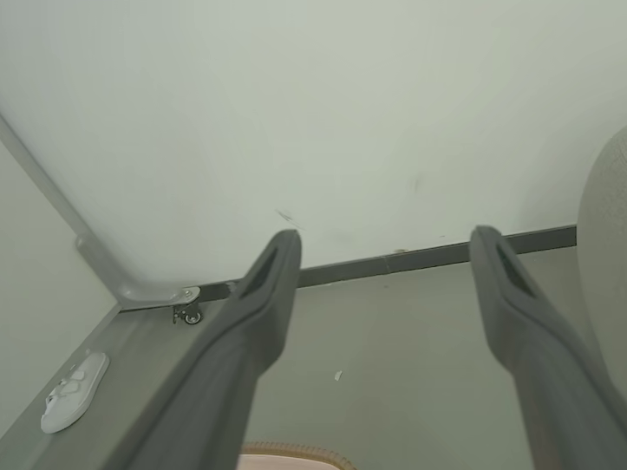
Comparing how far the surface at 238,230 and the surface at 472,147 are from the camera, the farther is the surface at 238,230.
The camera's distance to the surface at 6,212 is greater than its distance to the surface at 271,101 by 5.9 inches.
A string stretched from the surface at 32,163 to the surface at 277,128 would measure 20.6 inches.
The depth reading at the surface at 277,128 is 28.7 inches.
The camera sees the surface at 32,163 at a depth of 35.5 inches.
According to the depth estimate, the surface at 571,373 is 2.6 inches from the camera.
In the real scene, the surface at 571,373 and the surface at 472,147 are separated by 25.7 inches, point to point.
